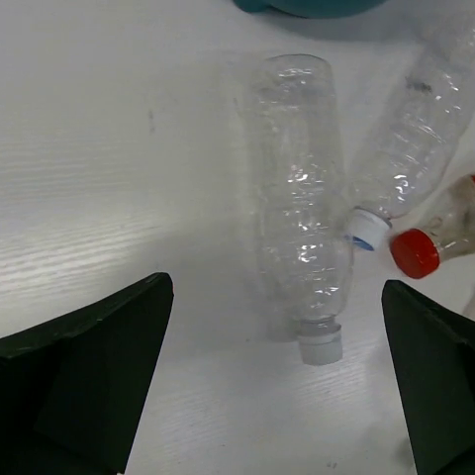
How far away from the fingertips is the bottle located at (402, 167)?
The distance separating the bottle located at (402, 167) from the fingertips is 19.4 cm.
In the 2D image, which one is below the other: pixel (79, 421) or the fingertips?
Pixel (79, 421) appears below the fingertips in the 2D image.
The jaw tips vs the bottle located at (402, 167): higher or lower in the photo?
In the photo, the jaw tips appear lower than the bottle located at (402, 167).
